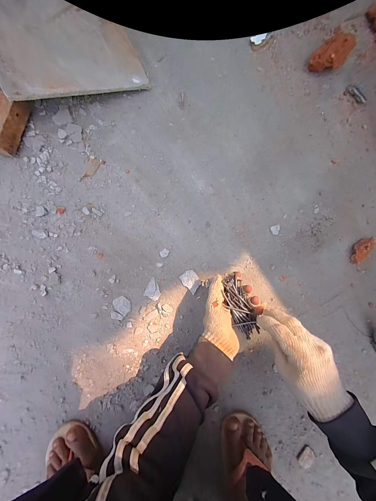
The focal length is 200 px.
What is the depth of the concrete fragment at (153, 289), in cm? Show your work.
Edges: (153, 277), (144, 296)
Physical size ≈ 4.4 cm
Size in the image = √((153 − 144)² + (296 − 277)²) = 21 px
Distance from the camera = focal length × physical size / size in the image = 200 × 4.4 / 21 = 41.9 cm
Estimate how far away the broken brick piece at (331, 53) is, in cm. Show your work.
Edges: (313, 72), (352, 33)
Physical size ≈ 11.7 cm
Size in the image = √((352 − 313)² + (72 − 33)²) = 55 px
Distance from the camera = focal length × physical size / size in the image = 200 × 11.7 / 55 = 42.5 cm
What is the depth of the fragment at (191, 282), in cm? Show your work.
Edges: (179, 276), (195, 292)
Physical size ≈ 4.9 cm
Size in the image = √((195 − 179)² + (292 − 276)²) = 23 px
Distance from the camera = focal length × physical size / size in the image = 200 × 4.9 / 23 = 42.6 cm
